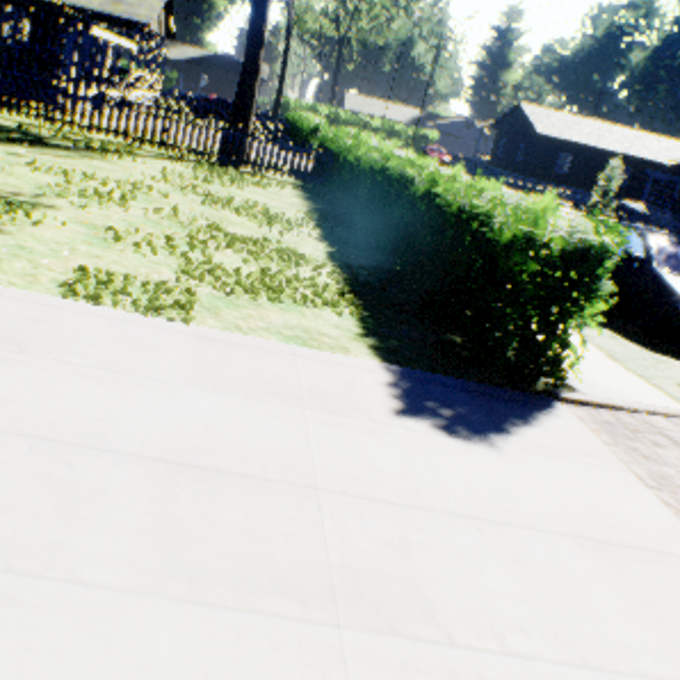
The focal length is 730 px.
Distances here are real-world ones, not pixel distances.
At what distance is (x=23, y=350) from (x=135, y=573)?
276 cm

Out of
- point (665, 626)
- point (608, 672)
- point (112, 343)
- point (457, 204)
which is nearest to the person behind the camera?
point (608, 672)

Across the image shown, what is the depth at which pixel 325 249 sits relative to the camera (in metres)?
12.9

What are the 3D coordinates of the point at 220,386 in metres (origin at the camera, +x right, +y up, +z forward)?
(-0.99, -0.37, 5.87)

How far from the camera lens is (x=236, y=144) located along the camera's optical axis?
2247 cm

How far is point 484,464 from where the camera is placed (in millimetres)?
5773

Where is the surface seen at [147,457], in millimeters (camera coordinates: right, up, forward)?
(-1218, -727, 4518)

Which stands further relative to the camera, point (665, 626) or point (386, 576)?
point (665, 626)

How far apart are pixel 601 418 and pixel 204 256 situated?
218 inches

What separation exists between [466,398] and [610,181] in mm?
40131

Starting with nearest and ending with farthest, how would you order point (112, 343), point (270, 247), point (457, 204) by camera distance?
point (112, 343), point (457, 204), point (270, 247)

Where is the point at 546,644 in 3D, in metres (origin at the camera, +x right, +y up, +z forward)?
(1.02, -1.52, 3.85)

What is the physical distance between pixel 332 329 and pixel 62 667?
5.69m

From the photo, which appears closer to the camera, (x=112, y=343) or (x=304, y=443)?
(x=304, y=443)

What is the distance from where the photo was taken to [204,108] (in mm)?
49734

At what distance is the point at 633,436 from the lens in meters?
7.29

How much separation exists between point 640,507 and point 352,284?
5846 millimetres

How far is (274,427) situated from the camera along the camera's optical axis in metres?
5.41

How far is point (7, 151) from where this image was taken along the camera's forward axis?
14927mm

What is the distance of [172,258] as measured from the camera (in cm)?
956

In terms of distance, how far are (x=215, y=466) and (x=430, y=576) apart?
146 centimetres

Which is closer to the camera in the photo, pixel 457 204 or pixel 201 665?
pixel 201 665

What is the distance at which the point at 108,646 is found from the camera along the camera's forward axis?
3.01 metres
